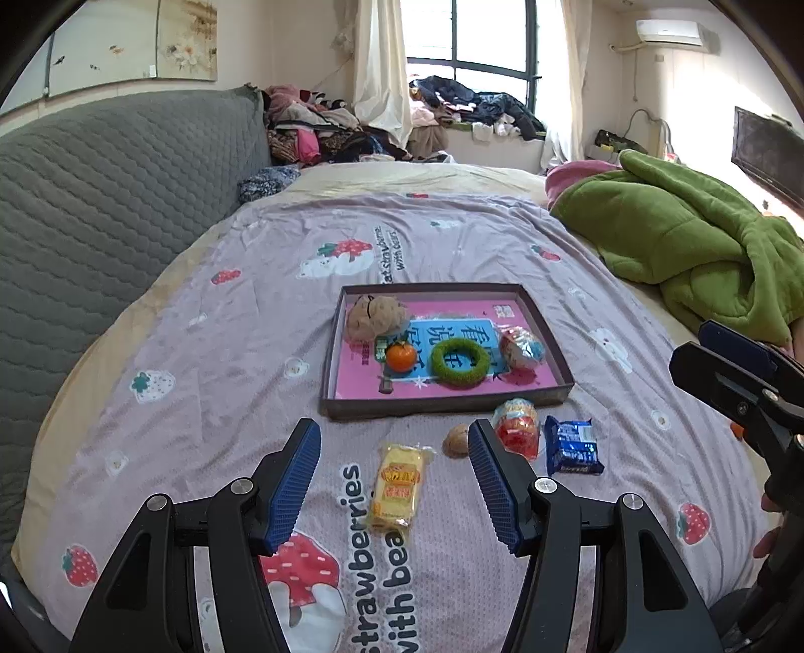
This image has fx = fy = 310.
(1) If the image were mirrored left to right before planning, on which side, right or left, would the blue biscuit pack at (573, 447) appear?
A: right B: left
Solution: B
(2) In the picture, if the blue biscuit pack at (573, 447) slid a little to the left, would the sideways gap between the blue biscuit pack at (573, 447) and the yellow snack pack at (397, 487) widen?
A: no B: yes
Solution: A
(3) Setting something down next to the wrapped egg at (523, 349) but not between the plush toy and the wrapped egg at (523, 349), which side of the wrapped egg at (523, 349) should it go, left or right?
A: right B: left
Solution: A
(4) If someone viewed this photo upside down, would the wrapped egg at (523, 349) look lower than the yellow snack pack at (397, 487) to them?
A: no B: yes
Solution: B
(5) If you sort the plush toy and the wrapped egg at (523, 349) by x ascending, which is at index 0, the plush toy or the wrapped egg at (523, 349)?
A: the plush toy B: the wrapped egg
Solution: A
